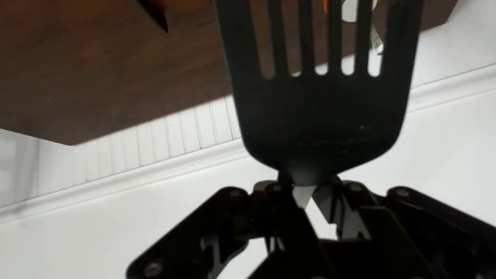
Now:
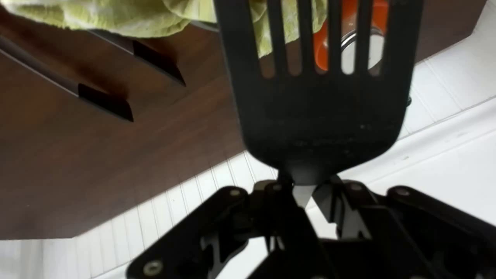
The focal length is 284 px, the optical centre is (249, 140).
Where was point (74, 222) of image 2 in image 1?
[79, 128]
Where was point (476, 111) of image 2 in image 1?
[434, 85]
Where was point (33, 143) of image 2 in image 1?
[79, 37]
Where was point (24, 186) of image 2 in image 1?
[55, 78]
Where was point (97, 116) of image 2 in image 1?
[137, 24]
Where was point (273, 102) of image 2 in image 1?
moved
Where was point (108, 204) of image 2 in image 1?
[114, 117]
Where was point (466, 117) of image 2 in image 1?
[426, 89]
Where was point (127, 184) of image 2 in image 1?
[137, 99]
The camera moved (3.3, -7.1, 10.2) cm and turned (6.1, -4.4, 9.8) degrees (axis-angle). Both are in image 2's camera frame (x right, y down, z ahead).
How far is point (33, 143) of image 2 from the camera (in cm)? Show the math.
Same point in image 1: (79, 37)
Lens distortion: small
With the camera's turn undone = (79, 37) rotated by (-6.1, 4.4, -9.8) degrees = (100, 100)
Shift in x = 100 - 33 = 67 px
Pixels from centre = 100 - 249 = -149 px
Depth = (focal length · move right - pixels from centre · move ahead) / shift = (284 · 3.3 - (-149) · 10.2) / 67 = (937.2 - (-1519.8)) / 67 = 2457 / 67 = 36.7 cm
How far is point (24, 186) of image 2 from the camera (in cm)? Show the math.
Same point in image 1: (55, 78)
Lens distortion: small
With the camera's turn undone = (55, 78) rotated by (-6.1, 4.4, -9.8) degrees = (83, 141)
Shift in x = 83 - 24 = 59 px
Pixels from centre = 83 - 249 = -166 px
Depth = (focal length · move right - pixels from centre · move ahead) / shift = (284 · 3.3 - (-166) · 10.2) / 59 = (937.2 - (-1693.2)) / 59 = 2630.4 / 59 = 44.6 cm
